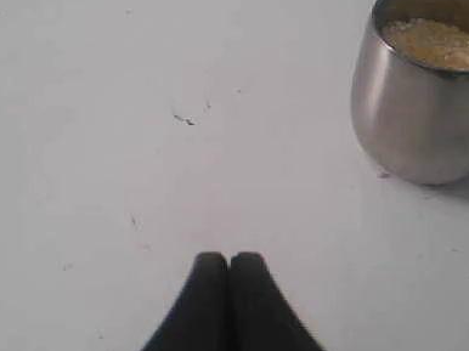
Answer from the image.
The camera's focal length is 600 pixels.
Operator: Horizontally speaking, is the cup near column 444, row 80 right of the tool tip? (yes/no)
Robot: yes
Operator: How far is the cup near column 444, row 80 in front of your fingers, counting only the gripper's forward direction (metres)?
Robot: The approach depth from the fingertips to the cup near column 444, row 80 is about 0.114 m.
